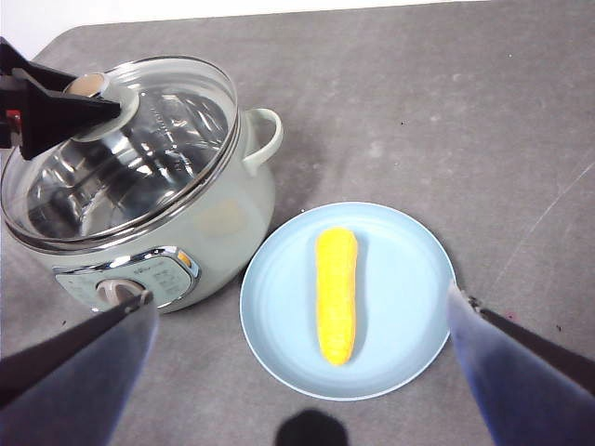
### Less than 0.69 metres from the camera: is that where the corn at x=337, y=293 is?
yes

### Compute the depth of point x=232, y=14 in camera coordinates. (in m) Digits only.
0.823

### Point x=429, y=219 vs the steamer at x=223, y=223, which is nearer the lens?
steamer at x=223, y=223

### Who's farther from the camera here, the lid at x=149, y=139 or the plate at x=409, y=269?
lid

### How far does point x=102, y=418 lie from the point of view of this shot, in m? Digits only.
0.100

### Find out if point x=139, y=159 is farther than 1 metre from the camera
no

